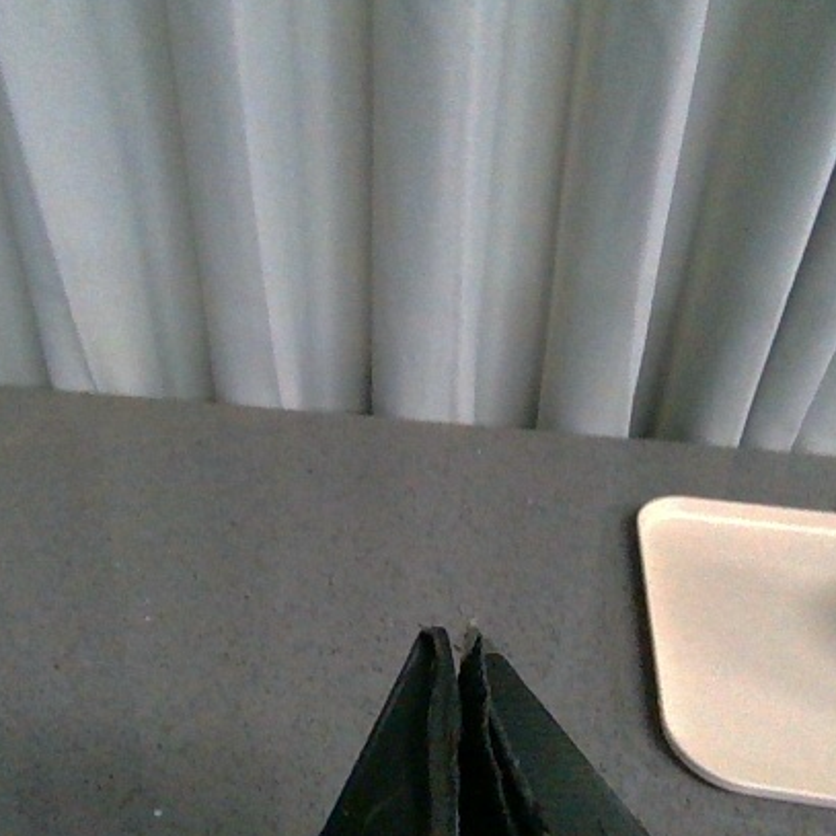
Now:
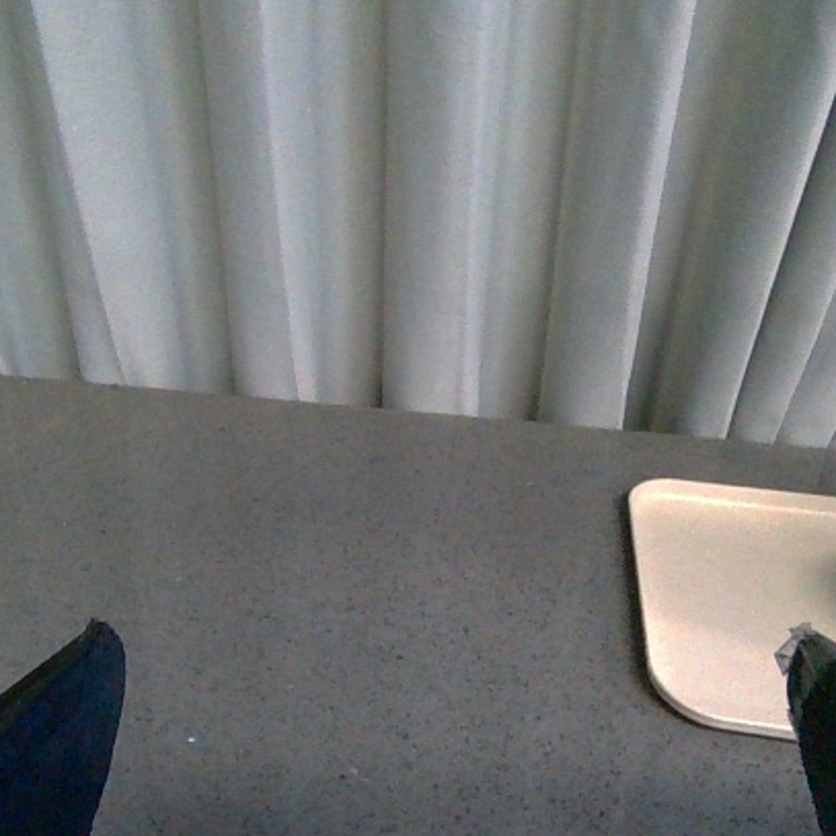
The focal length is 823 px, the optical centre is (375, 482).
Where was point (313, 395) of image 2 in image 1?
[297, 400]
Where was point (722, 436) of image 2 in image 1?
[734, 444]
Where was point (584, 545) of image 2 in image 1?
[589, 573]
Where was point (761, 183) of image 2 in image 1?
[781, 175]
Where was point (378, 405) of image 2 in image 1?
[368, 411]
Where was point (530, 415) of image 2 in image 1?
[530, 421]
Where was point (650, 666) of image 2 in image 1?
[663, 718]
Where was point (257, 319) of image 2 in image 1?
[236, 323]
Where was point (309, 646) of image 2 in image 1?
[289, 697]
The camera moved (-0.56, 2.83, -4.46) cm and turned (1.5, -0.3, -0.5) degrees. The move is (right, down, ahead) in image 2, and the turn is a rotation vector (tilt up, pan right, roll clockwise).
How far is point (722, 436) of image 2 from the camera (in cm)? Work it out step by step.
Match in image 1: (734, 444)
Lens distortion: small
With the camera's turn undone = (734, 444) rotated by (-1.5, 0.3, 0.5) degrees = (739, 469)
Shift in y = 469 - 436 = 33 px
Pixels from centre = 469 - 482 = -13 px
Depth = (focal length · move down - pixels from centre · move ahead) / shift = (823 · 2.83 - (-13) · (-4.46)) / 33 = (2329.09 - 57.98) / 33 = 2271.11 / 33 = 68.8 cm
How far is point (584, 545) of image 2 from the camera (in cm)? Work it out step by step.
Match in image 1: (589, 573)
Lens distortion: small
With the camera's turn undone = (589, 573) rotated by (-1.5, 0.3, 0.5) degrees = (593, 597)
Shift in y = 597 - 545 = 52 px
Pixels from centre = 597 - 482 = 115 px
Depth = (focal length · move down - pixels from centre · move ahead) / shift = (823 · 2.83 - 115 · (-4.46)) / 52 = (2329.09 - (-512.9)) / 52 = 2841.99 / 52 = 54.7 cm
